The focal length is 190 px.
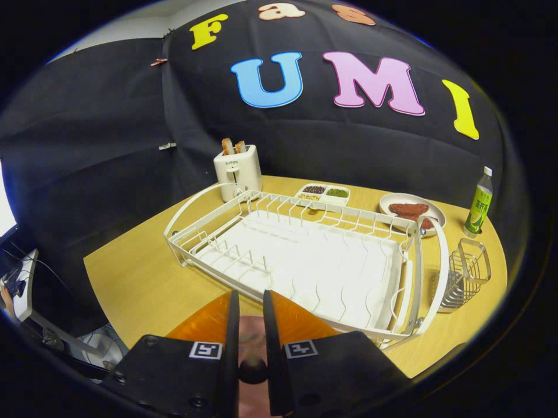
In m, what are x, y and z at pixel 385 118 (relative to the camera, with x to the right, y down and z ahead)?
(0.388, -0.364, 0.521)

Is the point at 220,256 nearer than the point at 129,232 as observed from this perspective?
Yes

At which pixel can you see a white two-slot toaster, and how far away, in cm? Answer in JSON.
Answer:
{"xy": [238, 169], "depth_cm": 51.1}

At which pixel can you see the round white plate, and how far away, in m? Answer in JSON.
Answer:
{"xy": [389, 201], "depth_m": 0.495}

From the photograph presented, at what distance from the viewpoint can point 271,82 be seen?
59.0 centimetres

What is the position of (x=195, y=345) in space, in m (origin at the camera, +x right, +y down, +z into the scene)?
(-0.033, 0.067, 0.055)

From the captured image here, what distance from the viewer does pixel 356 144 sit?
2.029ft

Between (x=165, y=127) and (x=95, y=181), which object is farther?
(x=165, y=127)

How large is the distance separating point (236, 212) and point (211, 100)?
2.156 ft

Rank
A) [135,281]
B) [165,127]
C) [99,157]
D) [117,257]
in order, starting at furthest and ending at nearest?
1. [165,127]
2. [99,157]
3. [117,257]
4. [135,281]

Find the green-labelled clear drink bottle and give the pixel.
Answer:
(480,204)

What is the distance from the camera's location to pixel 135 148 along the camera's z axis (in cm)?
65.4

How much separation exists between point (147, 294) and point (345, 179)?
73.7cm

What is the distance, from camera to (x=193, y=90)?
69.4 cm

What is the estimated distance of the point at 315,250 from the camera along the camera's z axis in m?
0.345

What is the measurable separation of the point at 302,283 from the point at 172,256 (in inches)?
11.04

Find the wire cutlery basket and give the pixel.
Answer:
[468,271]

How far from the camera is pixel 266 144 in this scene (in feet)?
2.443

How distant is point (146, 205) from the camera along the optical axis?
2.507 feet

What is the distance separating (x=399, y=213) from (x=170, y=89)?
117.1 cm

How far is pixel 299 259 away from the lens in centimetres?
32.7

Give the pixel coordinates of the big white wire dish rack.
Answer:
(306,261)

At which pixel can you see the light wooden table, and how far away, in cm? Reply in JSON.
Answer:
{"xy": [138, 278], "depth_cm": 28.3}
